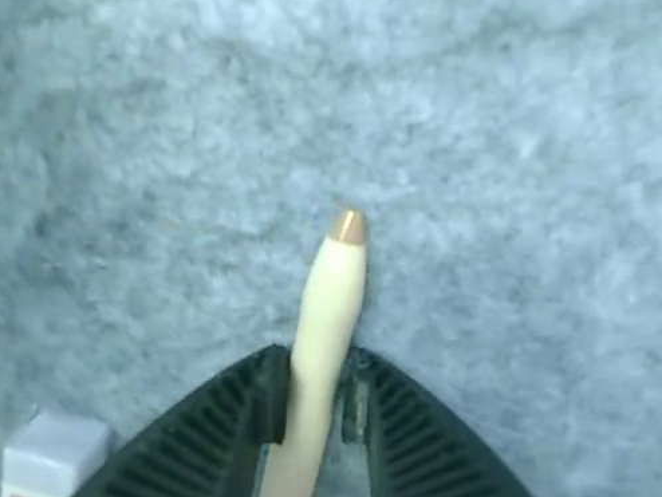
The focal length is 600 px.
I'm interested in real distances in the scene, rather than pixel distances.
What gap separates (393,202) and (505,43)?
0.03 m

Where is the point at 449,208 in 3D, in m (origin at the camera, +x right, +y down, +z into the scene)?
(0.022, -0.007, 0.110)

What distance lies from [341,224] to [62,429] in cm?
7.4

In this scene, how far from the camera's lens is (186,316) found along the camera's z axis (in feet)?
0.40

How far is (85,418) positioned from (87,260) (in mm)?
38

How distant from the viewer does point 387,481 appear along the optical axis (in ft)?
0.30

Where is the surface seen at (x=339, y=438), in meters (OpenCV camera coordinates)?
(0.002, 0.039, 0.124)

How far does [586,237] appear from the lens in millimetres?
110

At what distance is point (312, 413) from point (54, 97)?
74mm

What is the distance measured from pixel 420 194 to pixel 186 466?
6.0cm

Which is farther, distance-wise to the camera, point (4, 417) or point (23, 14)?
point (4, 417)

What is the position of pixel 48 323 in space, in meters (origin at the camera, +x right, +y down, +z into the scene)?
(-0.058, 0.015, 0.124)

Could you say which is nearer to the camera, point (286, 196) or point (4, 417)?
point (286, 196)

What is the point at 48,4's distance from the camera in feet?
0.34

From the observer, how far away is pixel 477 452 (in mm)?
94

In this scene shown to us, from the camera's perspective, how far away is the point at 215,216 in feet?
0.37

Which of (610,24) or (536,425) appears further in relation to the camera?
(536,425)

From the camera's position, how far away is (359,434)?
11.0 cm

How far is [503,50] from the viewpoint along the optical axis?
0.330ft

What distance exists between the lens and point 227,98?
0.348 feet

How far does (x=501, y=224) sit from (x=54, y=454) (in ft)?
0.32
